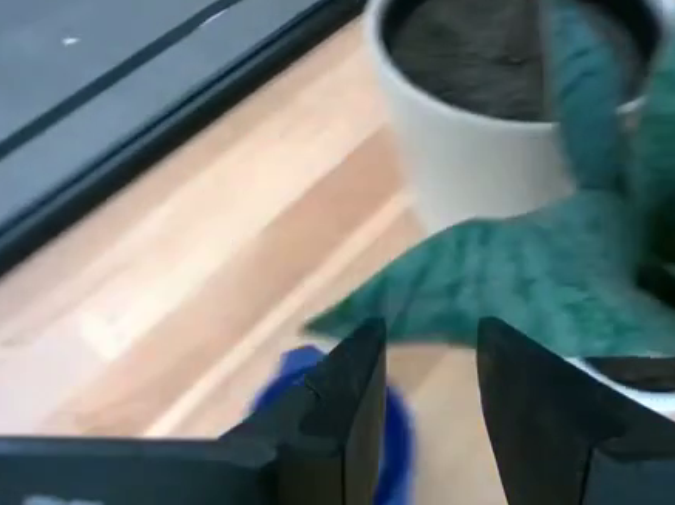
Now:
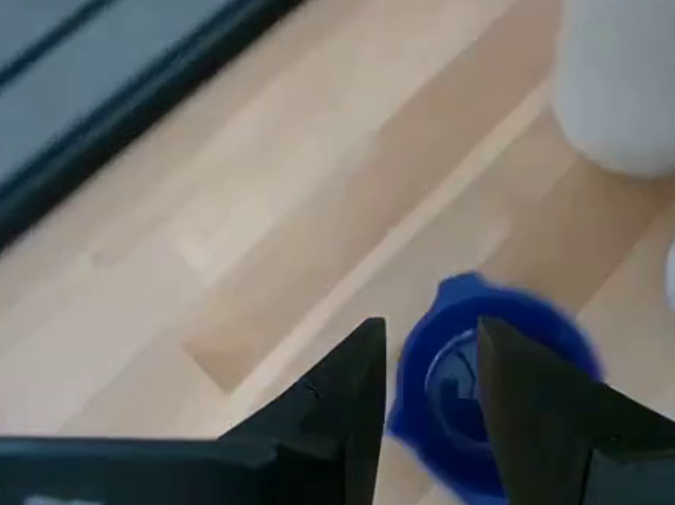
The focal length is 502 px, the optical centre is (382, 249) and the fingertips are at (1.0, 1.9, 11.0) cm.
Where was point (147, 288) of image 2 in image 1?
[51, 366]
